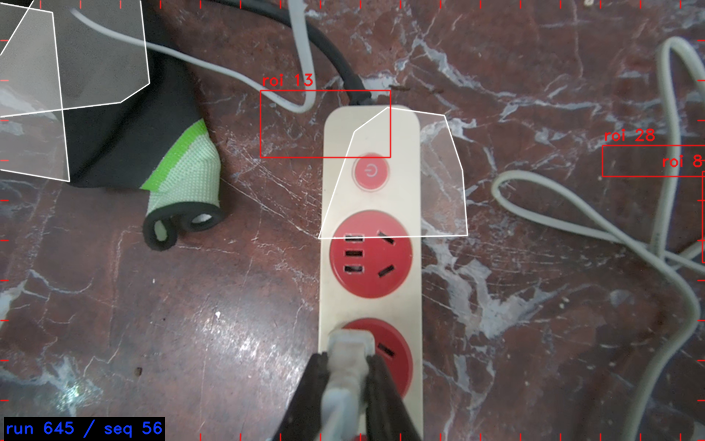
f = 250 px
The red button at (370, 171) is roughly 1.7cm across.
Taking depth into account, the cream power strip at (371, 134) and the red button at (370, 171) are 1.7cm apart.
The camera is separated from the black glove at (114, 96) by 14.0cm.
